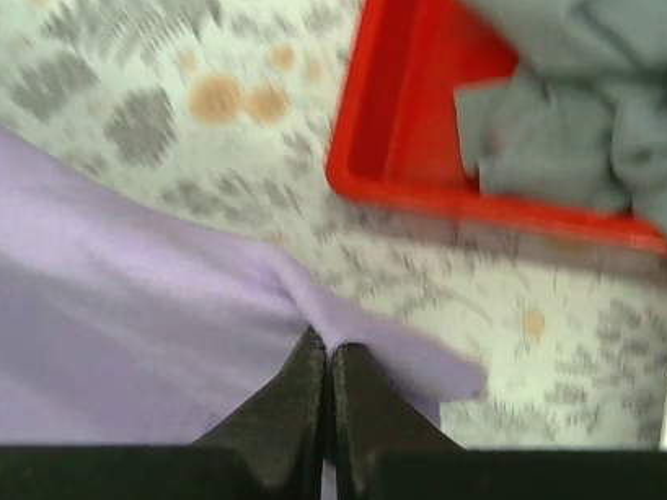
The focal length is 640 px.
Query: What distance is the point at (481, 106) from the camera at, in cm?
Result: 41.2
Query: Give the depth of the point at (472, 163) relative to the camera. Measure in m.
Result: 0.404
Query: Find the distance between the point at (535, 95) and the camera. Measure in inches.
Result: 15.7
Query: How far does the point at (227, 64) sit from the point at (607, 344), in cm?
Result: 32.5
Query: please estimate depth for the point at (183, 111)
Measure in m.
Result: 0.474
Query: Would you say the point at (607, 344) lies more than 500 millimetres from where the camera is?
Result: Nope
